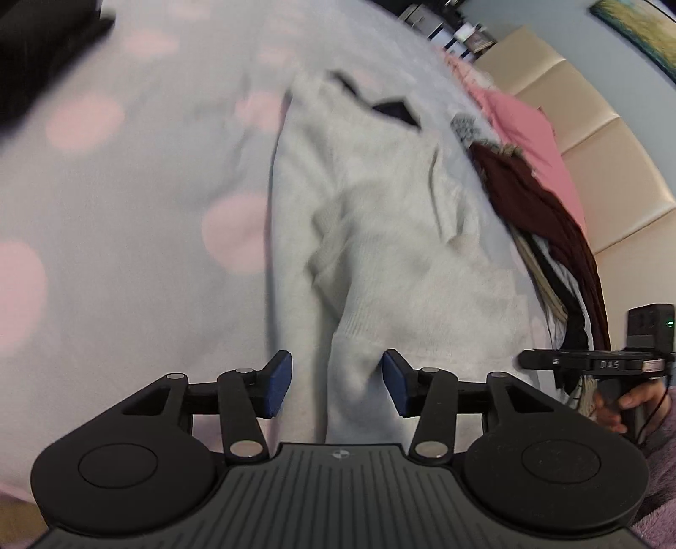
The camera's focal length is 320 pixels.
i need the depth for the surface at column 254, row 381 ~0.103 m.
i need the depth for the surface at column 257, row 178 ~0.242 m.
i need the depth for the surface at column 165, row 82 ~0.221 m.
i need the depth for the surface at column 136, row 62 ~0.208 m.
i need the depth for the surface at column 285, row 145 ~0.256 m.
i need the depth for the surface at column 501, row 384 ~0.085 m.
